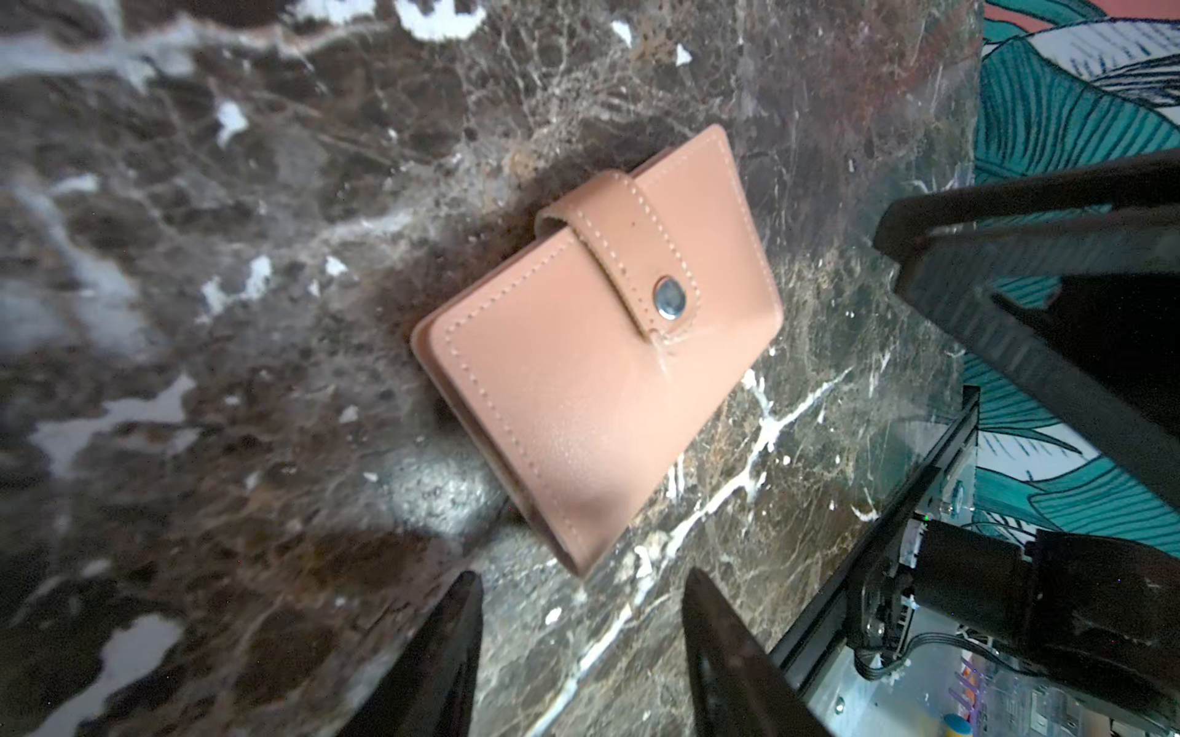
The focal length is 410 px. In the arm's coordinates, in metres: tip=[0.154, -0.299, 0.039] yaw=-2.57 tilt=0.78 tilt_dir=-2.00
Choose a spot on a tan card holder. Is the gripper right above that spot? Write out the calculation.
Tan card holder: at (584, 359)
Where the gripper would land: (523, 549)
Error right in the image ≈ 0.003 m
Error up in the image ≈ 0.051 m
Image right, in the arm's axes = (cos(yaw), sin(yaw)) = (cos(-2.57), sin(-2.57)) = (-0.841, -0.541)
Image up, in the arm's axes = (-sin(yaw), cos(yaw)) = (0.541, -0.841)
Move = error right * image right + error up * image up = 0.003 * (-0.841, -0.541) + 0.051 * (0.541, -0.841) = (0.025, -0.045) m
Target = tip + move = (0.154, -0.299) + (0.025, -0.045) = (0.179, -0.344) m
Distance to move = sqrt(0.025^2 + (-0.045)^2) = 0.051 m
Lined up (within 0.02 m)? 0.051 >= 0.02, so no
